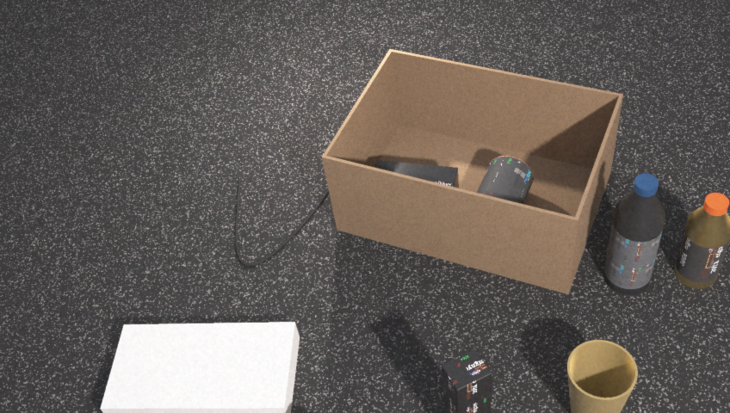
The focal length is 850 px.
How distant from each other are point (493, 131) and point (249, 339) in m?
0.544

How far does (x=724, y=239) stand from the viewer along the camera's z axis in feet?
3.776

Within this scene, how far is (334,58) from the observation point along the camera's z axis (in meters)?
1.669

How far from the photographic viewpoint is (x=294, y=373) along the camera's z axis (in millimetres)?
1208

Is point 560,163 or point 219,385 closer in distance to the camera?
point 219,385

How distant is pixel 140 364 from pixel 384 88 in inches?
22.95

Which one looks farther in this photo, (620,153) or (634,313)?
(620,153)

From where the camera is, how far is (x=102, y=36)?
5.906ft

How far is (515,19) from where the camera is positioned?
5.534 ft

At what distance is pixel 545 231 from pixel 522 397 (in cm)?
22.7

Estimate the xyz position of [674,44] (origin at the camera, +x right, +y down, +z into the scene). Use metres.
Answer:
(0.578, -0.303, 1.587)

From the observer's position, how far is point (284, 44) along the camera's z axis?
5.627 ft

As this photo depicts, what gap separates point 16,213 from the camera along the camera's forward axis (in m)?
1.483

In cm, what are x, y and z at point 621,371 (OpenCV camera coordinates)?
(32.4, 20.9, 107.6)

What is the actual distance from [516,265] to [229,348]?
1.419ft

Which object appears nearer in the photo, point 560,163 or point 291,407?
point 291,407

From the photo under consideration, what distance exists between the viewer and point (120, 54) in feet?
5.748
